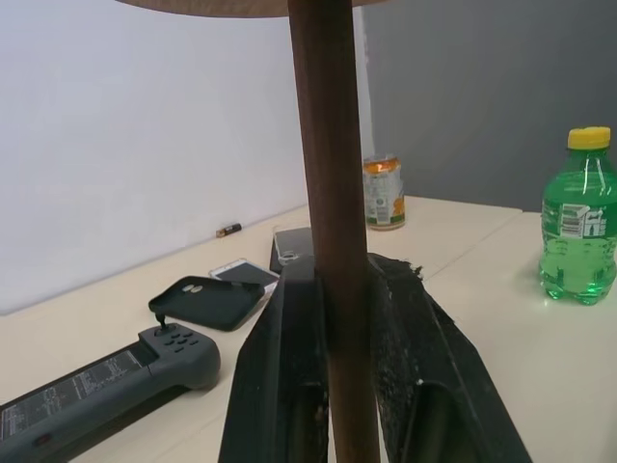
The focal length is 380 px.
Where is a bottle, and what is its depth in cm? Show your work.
Location: (579, 204)
Edge pixels: (578, 128), (578, 300)
Apparent size = 300 - 128 = 172 px
True size ≈ 15.8 cm
Depth = focal length · true size / apparent size = 380 · 15.8 / 172 = 34.9 cm
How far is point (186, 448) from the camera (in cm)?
26.1
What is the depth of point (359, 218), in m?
0.082
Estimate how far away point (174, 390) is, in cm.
32.2
